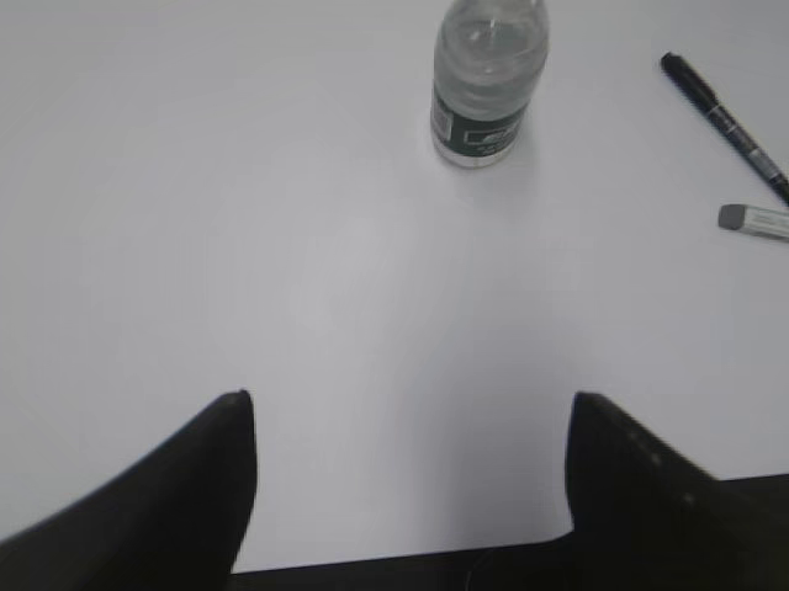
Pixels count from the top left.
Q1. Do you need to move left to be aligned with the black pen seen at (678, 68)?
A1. No

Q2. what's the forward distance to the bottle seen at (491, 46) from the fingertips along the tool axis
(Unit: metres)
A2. 0.210 m

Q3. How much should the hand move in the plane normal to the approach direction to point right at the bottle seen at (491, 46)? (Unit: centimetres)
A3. 4.2 cm to the right / 7.3 cm up

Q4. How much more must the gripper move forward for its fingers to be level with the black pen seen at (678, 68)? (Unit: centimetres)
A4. 33.6 cm

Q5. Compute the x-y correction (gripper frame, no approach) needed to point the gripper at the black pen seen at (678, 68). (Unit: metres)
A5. 0.186 m to the right / 0.057 m up

